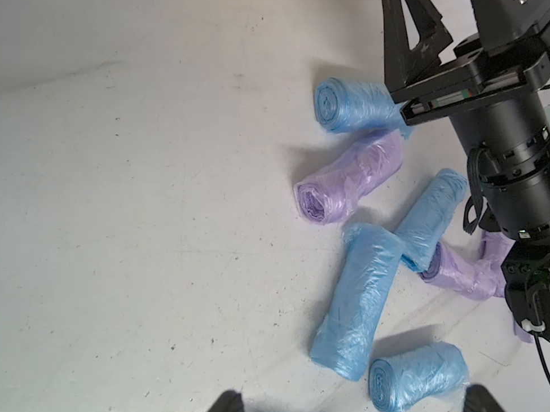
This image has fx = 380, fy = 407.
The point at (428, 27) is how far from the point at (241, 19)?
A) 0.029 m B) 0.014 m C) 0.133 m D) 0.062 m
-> C
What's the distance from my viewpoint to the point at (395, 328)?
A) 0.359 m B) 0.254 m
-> A
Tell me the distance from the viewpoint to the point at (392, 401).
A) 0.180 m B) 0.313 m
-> B
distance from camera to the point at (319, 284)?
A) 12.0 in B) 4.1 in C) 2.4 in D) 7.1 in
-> A
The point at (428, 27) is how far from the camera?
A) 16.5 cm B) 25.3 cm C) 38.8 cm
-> B
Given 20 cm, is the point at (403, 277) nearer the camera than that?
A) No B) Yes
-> A
